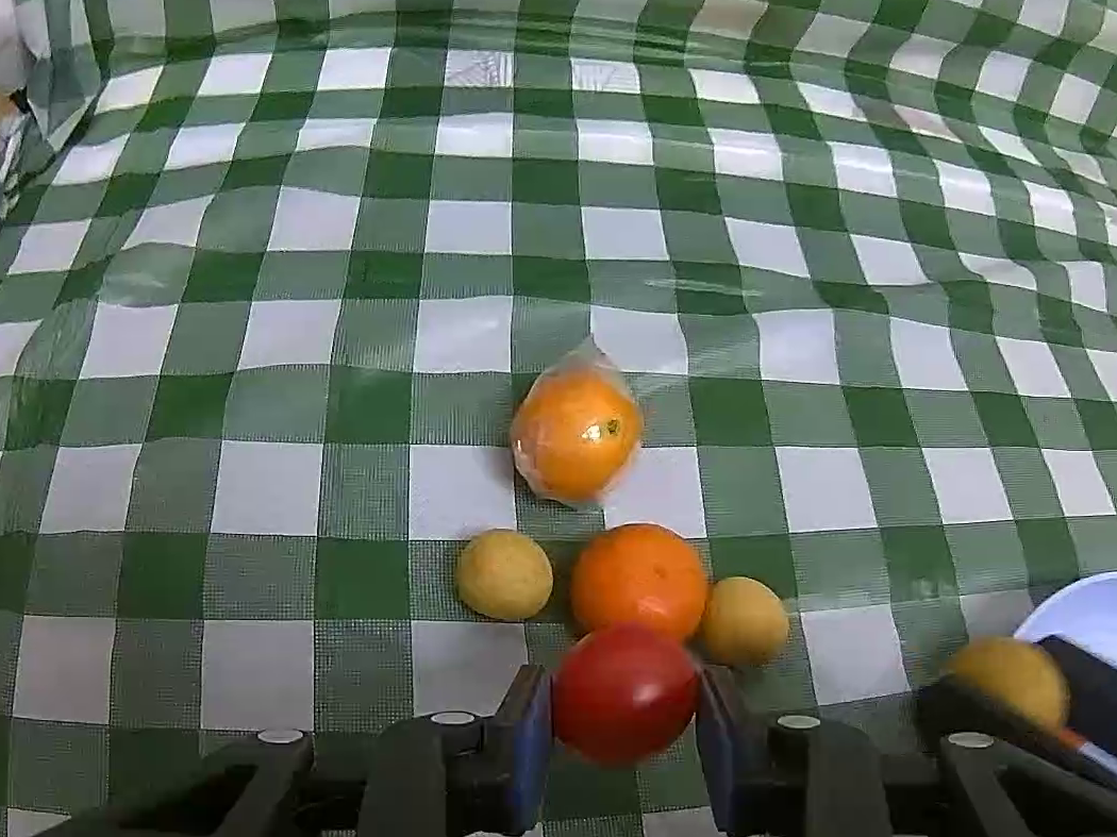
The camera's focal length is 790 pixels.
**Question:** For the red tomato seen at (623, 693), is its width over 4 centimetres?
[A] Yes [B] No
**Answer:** B

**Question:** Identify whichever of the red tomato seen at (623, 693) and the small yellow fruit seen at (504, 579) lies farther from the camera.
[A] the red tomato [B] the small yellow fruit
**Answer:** B

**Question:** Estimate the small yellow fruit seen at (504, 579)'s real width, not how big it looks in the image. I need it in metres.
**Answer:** 0.027 metres

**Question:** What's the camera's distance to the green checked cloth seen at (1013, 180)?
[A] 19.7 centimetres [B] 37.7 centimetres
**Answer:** B

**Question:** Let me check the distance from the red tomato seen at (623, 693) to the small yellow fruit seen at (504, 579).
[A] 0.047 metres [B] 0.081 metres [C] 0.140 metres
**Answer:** B

